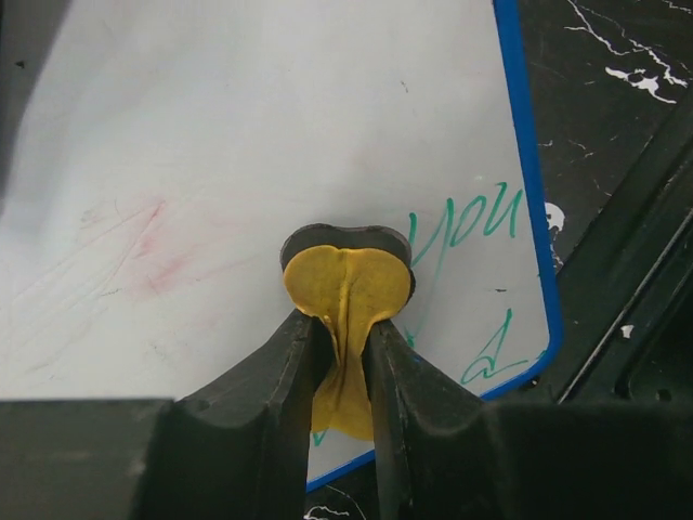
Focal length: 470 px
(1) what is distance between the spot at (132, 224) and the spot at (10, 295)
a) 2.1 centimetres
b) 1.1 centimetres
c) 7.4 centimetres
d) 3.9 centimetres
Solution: d) 3.9 centimetres
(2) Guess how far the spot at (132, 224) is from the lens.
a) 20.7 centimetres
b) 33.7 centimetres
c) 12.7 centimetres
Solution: c) 12.7 centimetres
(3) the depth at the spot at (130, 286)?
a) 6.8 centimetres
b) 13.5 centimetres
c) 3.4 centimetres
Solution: b) 13.5 centimetres
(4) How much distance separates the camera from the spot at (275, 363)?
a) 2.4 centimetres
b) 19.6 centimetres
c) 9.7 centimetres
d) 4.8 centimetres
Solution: c) 9.7 centimetres
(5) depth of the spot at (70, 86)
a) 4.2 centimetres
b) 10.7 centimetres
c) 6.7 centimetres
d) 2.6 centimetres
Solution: b) 10.7 centimetres
